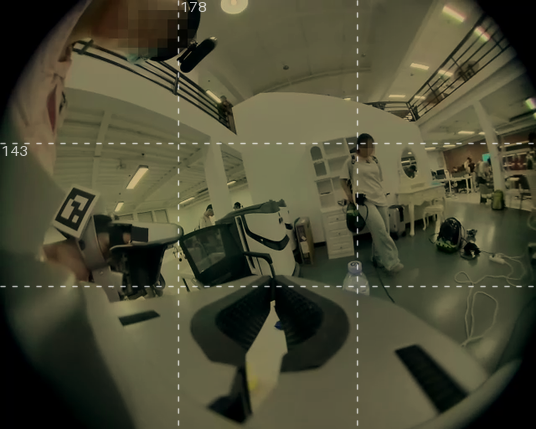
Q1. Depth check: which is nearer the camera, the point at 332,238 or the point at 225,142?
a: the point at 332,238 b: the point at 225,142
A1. a

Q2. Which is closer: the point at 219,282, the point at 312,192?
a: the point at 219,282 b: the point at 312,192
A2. a

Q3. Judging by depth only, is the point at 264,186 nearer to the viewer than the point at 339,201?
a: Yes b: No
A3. b

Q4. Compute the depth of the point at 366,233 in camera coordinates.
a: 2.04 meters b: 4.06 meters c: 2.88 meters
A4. a

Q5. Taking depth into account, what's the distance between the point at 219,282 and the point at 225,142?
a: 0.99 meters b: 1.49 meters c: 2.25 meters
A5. c

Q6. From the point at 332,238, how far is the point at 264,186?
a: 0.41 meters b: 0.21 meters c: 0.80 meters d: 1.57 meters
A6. d

